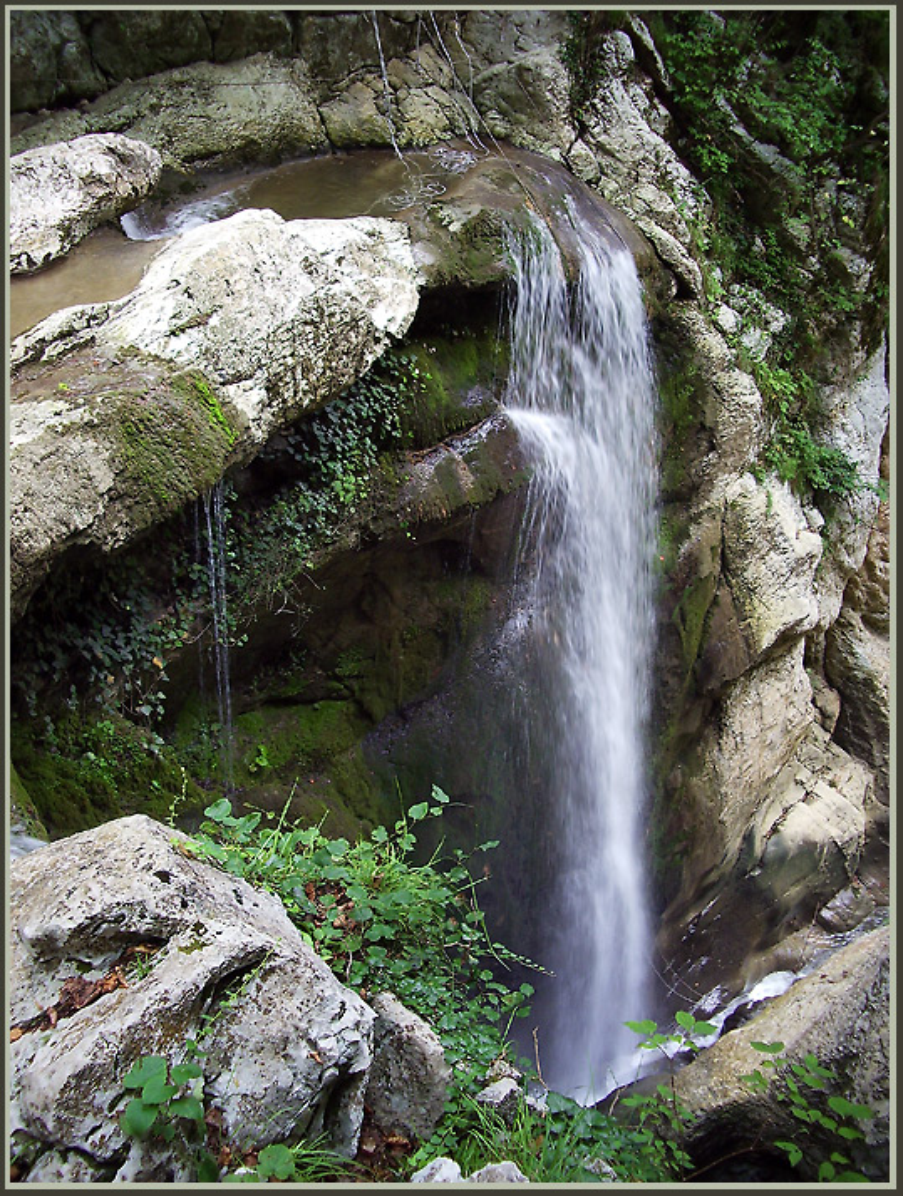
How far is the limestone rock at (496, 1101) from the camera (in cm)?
325.0
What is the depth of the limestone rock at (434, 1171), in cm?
260.2
